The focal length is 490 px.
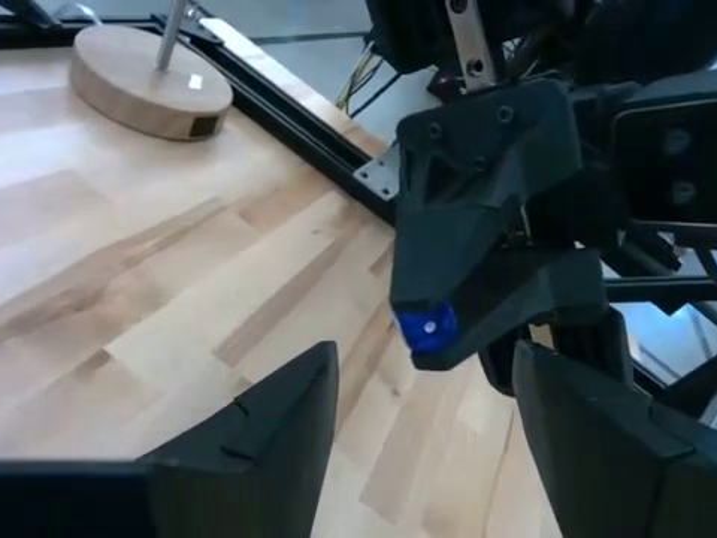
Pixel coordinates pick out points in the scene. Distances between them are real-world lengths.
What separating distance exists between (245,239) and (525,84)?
1.011ft

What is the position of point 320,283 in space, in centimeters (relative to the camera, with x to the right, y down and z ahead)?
(-3.2, 1.2, 42.0)

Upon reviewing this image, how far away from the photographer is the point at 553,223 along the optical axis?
6.95 inches

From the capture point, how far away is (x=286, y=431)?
0.220ft

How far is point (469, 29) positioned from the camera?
0.151 m

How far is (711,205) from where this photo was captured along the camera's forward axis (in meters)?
0.150

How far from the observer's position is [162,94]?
443mm

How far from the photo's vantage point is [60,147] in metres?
0.382

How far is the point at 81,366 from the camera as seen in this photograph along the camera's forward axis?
0.272 m

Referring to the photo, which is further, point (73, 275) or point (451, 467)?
point (451, 467)

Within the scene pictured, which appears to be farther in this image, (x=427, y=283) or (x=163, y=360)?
(x=163, y=360)

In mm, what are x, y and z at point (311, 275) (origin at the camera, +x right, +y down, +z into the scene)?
(-40, 6, 419)

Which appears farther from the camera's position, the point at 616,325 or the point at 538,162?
the point at 616,325

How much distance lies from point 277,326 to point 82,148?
211mm

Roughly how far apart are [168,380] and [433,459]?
7.43 inches

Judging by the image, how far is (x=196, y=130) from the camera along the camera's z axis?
1.538 feet

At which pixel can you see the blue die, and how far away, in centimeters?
(424, 329), 12.1 centimeters

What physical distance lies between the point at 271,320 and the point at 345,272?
105 millimetres
